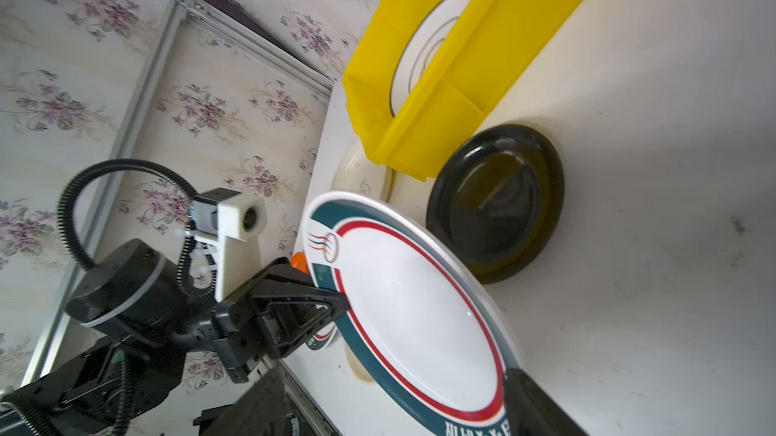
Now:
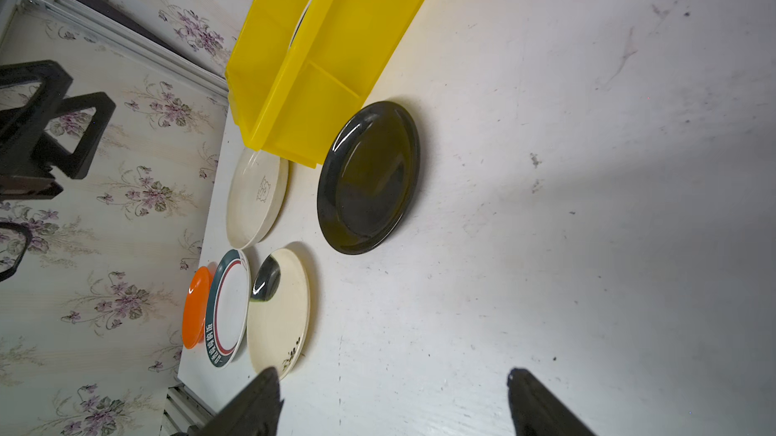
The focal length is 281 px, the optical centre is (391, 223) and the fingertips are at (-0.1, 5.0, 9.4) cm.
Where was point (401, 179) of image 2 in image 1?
[531, 209]
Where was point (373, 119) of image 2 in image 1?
[504, 144]
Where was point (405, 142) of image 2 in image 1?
[542, 172]
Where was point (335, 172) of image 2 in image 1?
[449, 189]
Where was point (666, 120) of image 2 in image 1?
out of view
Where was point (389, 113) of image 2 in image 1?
[524, 138]
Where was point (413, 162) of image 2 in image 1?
[553, 196]
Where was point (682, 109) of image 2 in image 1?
out of view
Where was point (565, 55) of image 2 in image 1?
out of view
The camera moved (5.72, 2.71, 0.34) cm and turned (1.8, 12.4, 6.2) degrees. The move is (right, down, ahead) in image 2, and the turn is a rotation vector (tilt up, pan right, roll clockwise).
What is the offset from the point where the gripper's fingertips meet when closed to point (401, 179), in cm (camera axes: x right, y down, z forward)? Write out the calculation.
Same point in image 1: (531, 209)
Lens distortion: small
With the camera's turn undone = (531, 209) rotated by (-1.8, -12.4, -6.2) degrees = (460, 208)
Shift in x = 460 - 401 = 59 px
Pixels from centre = 460 - 391 = 69 px
Depth = (focal length * move right - pixels from centre * move ahead) / shift = (281 * 5.72 - 69 * 0.34) / 59 = (1607.32 - 23.46) / 59 = 1583.86 / 59 = 26.8 cm
Right of the camera: about 1.0 cm
Down from the camera: about -3.9 cm
From the fingertips = (right, down, depth) - fingertips = (1.0, -3.9, 26.8) - (-0.1, 5.0, 9.4) = (1.1, -8.9, 17.4) cm
Would closing now pinch that exact spot? no
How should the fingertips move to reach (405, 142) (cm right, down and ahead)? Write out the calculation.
Same point in image 1: (542, 172)
Lens distortion: small
With the camera's turn undone = (542, 172) rotated by (-1.8, -12.4, -6.2) degrees = (465, 173)
Shift in x = 465 - 405 = 60 px
Pixels from centre = 465 - 391 = 74 px
Depth = (focal length * move right - pixels from centre * move ahead) / shift = (281 * 5.72 - 74 * 0.34) / 60 = (1607.32 - 25.16) / 60 = 1582.16 / 60 = 26.4 cm
Right of the camera: about 1.3 cm
Down from the camera: about -7.1 cm
From the fingertips = (right, down, depth) - fingertips = (1.3, -7.1, 26.4) - (-0.1, 5.0, 9.4) = (1.4, -12.1, 17.0) cm
Would closing now pinch that exact spot? no
